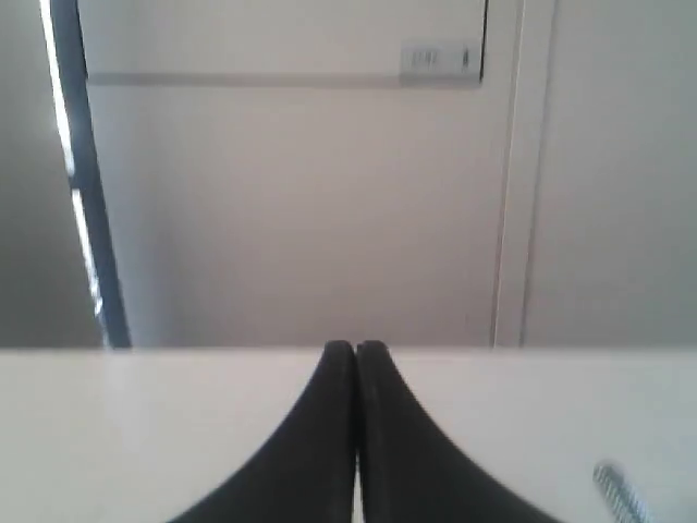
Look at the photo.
Can you estimate how far the bar @ 621,496 is from point 457,172? 68.9 cm
Check whether the distance from the camera to the bar @ 621,496 is below 22 cm. No
Say the depth of point 488,210. 109.1 cm
How far off is point 533,56 from whoever took this picture? 99.6 cm
How far does the camera sit from point 457,172? 107.2 cm
What's the difference between how far point 543,109 is and how far point 563,386 is from the camera? 35.8 cm
Tell me the distance from the viewpoint to point 212,408. 62.5 cm
Could you estimate how far point 541,411 is from the camera? 61.4 cm
